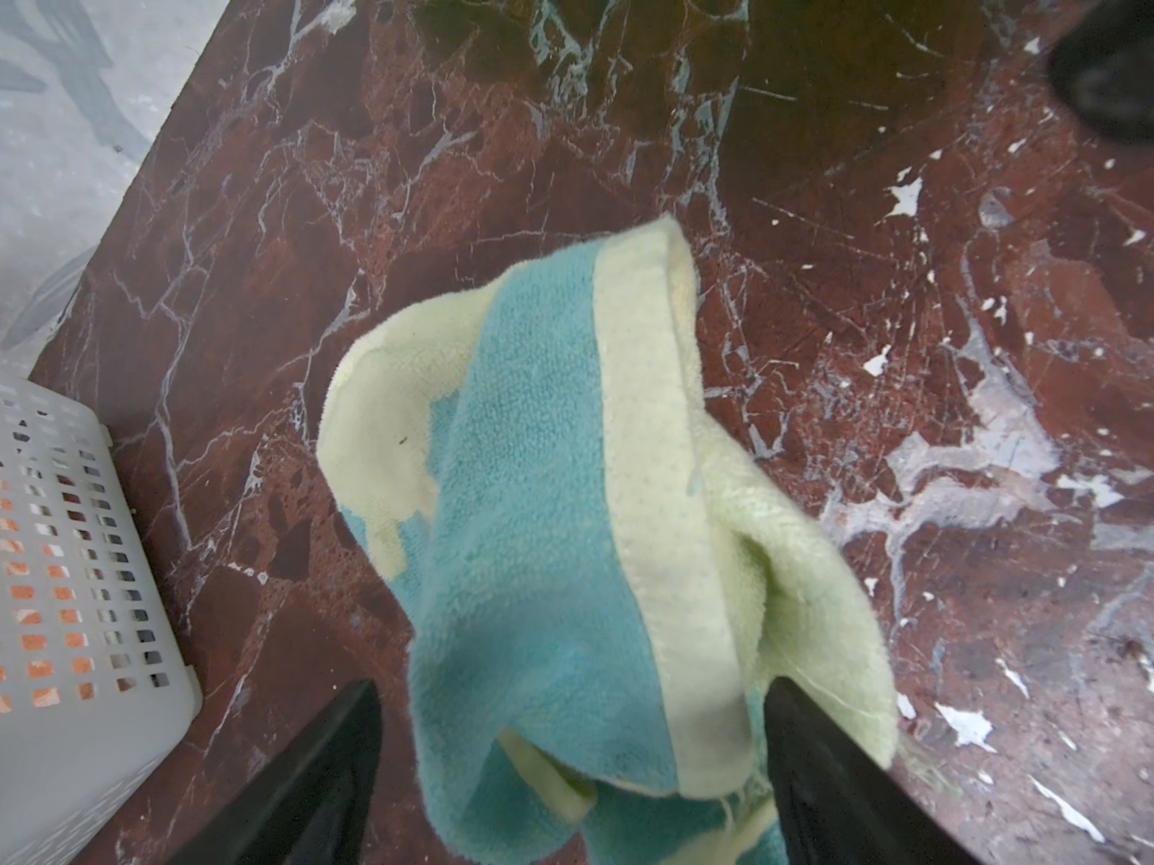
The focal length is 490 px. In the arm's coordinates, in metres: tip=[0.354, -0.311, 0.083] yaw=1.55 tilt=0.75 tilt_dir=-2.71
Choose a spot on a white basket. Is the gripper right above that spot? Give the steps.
White basket: at (44, 692)
Going straight down, the gripper lands at: (581, 701)
Error right in the image ≈ -0.205 m
Error up in the image ≈ -0.019 m
Image right, in the arm's axes = (cos(yaw), sin(yaw)) = (cos(1.55), sin(1.55)) = (0.021, 1.000)
Image up, in the arm's axes = (-sin(yaw), cos(yaw)) = (-1.000, 0.021)
Move = error right · image right + error up · image up = -0.205 · (0.021, 1.000) + (-0.019) · (-1.000, 0.021) = (0.015, -0.205) m
Target = tip + move = (0.354, -0.311) + (0.015, -0.205) = (0.369, -0.516) m
Distance to move = √(0.015² + (-0.205)²) = 0.206 m
Lined up (within 0.02 m)? 0.206 ≥ 0.02, so no
